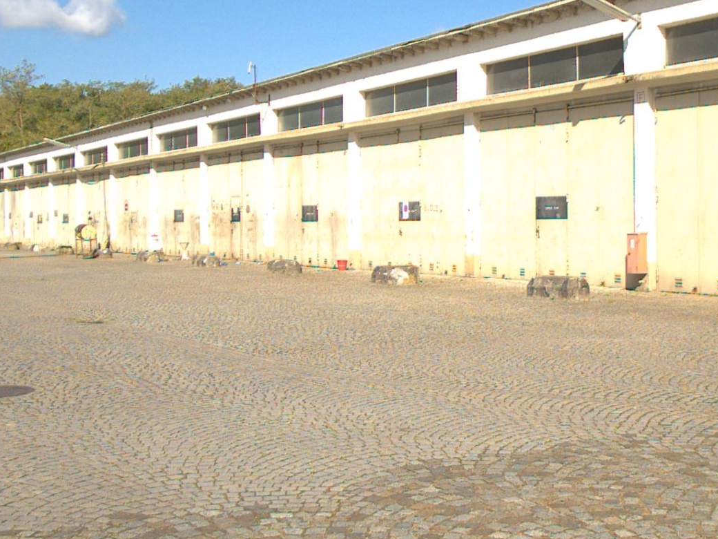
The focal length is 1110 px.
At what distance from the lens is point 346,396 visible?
10.0 metres

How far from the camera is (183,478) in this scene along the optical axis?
22.9ft

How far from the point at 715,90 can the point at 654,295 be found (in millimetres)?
3691

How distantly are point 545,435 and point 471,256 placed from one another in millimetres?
18278

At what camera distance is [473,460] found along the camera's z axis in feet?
24.2

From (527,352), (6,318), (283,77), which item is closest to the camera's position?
(527,352)

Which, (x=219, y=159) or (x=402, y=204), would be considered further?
(x=219, y=159)

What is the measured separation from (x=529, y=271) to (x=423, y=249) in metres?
4.51

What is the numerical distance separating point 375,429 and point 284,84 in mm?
27512

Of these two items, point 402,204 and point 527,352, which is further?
point 402,204

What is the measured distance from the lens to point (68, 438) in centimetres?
843

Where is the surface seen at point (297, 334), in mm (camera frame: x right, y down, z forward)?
(-844, 872, 15779)

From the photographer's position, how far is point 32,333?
16382 mm

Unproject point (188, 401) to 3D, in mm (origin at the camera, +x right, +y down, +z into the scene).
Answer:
(-1525, 1130, 10250)

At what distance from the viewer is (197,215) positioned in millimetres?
43164

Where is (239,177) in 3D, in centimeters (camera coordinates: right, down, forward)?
(-415, -307, 3943)

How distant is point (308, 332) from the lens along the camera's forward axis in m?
16.1

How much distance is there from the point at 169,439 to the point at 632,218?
1498 centimetres

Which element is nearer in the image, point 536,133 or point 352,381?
point 352,381

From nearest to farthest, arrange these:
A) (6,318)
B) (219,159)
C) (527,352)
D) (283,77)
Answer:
(527,352) → (6,318) → (283,77) → (219,159)

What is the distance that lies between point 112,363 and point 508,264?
13866 millimetres

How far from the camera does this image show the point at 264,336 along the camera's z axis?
51.7 feet

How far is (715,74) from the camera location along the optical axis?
19195mm
